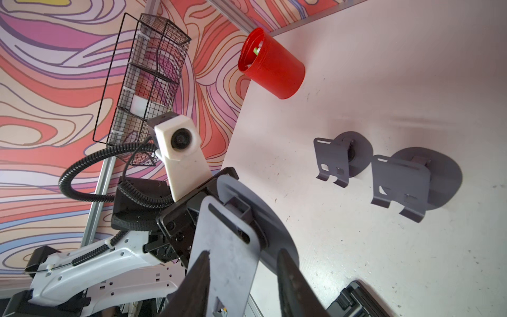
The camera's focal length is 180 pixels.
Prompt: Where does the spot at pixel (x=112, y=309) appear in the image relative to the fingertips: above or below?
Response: Below.

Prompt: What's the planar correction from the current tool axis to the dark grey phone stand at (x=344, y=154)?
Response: Right 16.3 centimeters and down 3.9 centimeters.

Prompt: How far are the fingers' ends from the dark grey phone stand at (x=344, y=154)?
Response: About 26.5 centimeters.

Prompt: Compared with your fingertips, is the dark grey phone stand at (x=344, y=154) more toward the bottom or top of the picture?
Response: Top.

